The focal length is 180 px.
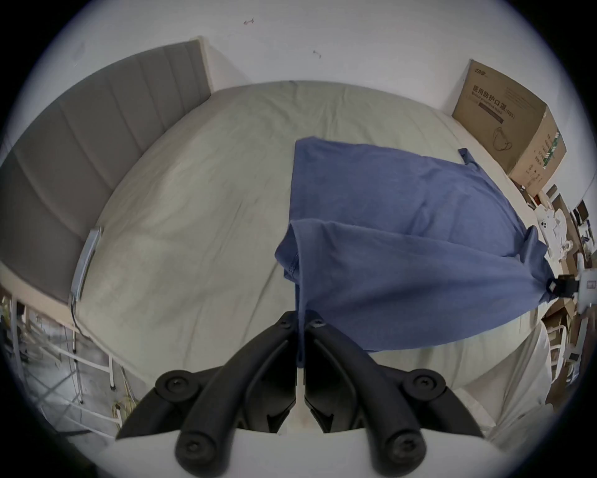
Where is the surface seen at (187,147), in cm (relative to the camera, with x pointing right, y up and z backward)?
(-27.0, 22.2, -33.5)

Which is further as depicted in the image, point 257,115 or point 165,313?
point 257,115

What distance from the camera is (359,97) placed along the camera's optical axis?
525mm

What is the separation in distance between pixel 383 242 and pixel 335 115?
1.314 feet

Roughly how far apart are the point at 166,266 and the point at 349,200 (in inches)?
10.32

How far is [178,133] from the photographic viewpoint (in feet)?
1.293

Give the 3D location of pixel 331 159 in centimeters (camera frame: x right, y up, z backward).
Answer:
(5.8, 14.0, -28.6)

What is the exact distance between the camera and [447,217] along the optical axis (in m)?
0.217

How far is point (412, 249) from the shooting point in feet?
0.600

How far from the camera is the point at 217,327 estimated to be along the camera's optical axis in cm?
15.3

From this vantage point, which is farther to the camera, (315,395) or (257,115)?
(257,115)

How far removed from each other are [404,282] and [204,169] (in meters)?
0.356

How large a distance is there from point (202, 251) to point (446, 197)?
39.7cm

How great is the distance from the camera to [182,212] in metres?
0.232

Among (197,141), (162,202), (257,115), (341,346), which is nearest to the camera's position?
(341,346)

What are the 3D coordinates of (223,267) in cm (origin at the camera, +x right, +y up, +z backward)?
(-8.6, -3.1, -18.8)

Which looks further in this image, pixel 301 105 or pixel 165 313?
pixel 301 105

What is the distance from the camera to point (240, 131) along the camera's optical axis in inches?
13.87

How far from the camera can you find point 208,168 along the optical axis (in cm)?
28.3

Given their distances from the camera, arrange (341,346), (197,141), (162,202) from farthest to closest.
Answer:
(197,141) → (162,202) → (341,346)

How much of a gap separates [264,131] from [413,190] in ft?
1.075

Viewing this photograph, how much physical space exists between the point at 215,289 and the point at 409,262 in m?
0.218

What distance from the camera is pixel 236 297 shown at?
170 millimetres
